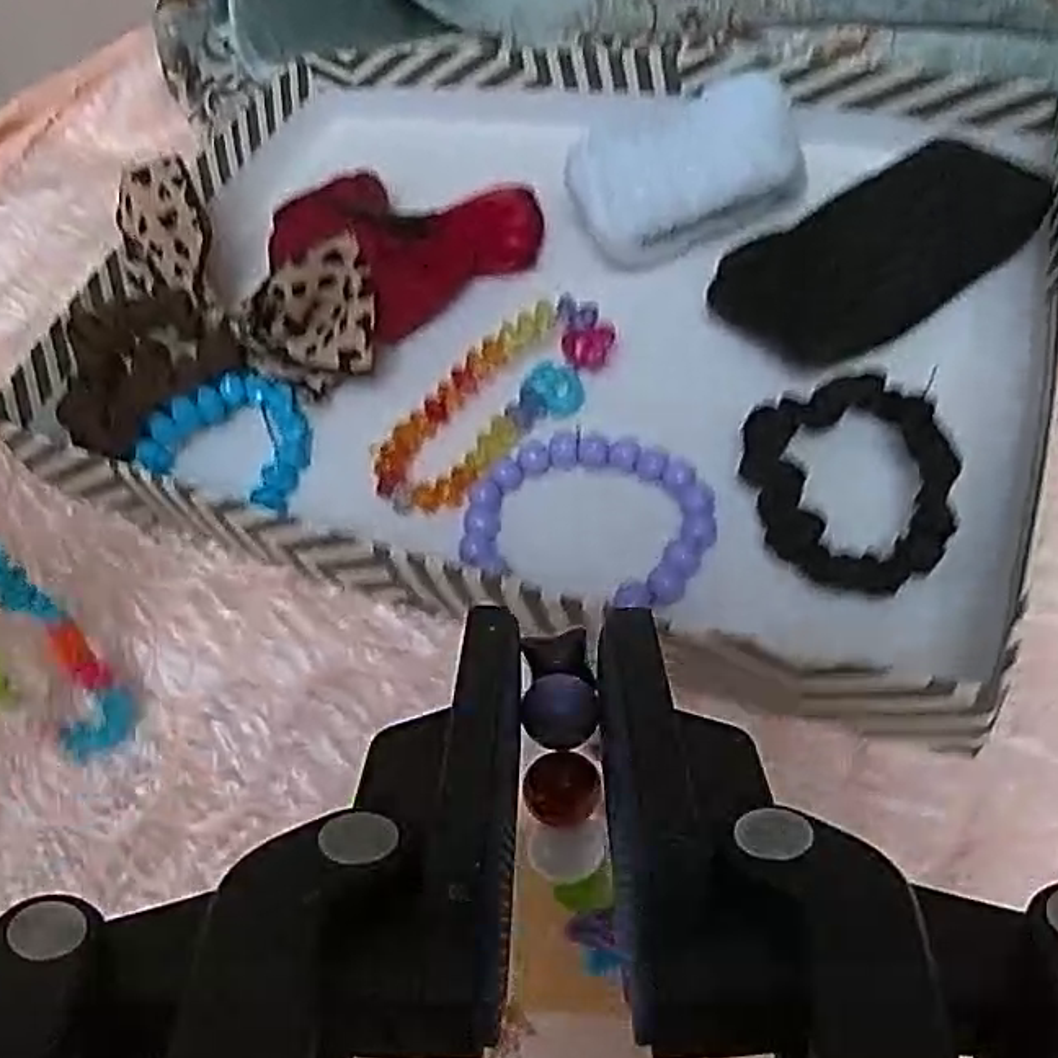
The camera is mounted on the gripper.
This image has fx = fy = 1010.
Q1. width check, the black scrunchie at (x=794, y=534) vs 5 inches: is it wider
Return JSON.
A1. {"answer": false}

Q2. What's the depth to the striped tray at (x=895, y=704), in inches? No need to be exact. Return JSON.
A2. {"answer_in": 8}

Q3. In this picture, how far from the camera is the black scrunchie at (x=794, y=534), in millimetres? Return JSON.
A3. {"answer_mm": 250}

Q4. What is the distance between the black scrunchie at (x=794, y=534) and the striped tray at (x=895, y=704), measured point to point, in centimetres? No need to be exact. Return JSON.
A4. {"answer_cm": 6}

